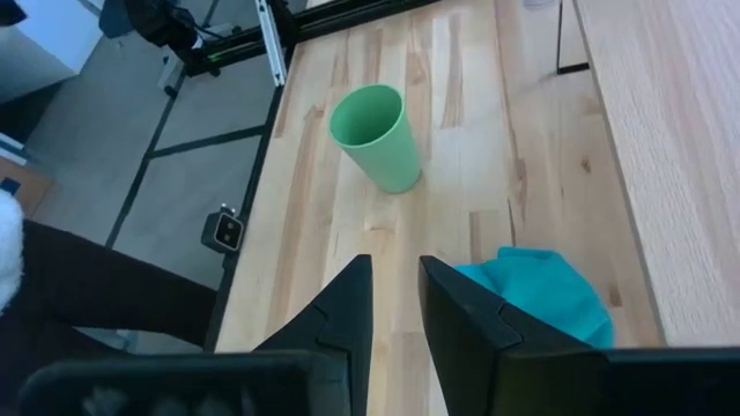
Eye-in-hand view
Q: Would the green cup at pixel (368,123) go between two walls 40 mm apart?
A: No
B: Yes
A: A
Q: The teal cloth at pixel (530,276) and the green cup at pixel (368,123): distance?
A: 512 mm
B: 1059 mm
C: 247 mm
A: C
Q: I'm curious how long the green cup at pixel (368,123) is.
A: 280 mm
B: 129 mm
C: 59 mm
D: 27 mm
A: B
Q: Compute the depth of the teal cloth at pixel (530,276) in camera coordinates.
A: 170 mm
B: 322 mm
A: B
